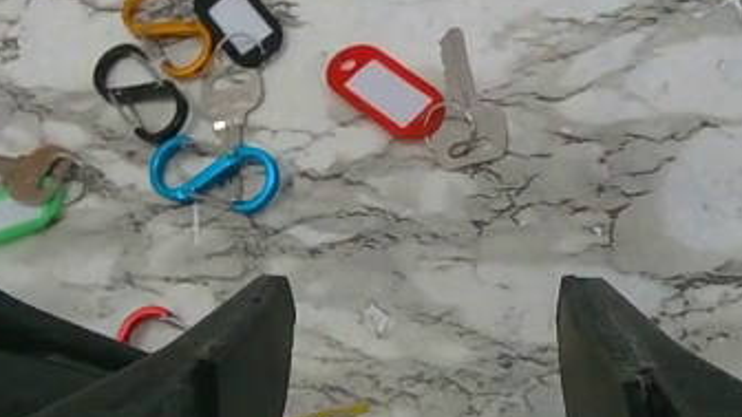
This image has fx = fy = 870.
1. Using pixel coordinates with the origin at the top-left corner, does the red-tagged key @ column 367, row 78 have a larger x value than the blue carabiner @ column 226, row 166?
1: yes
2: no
1
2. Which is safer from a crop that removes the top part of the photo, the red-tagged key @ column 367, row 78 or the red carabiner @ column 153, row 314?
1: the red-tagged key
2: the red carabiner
2
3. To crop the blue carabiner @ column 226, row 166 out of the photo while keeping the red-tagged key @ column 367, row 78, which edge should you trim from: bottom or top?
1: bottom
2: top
1
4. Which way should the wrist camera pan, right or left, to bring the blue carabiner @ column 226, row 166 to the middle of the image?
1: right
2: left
2
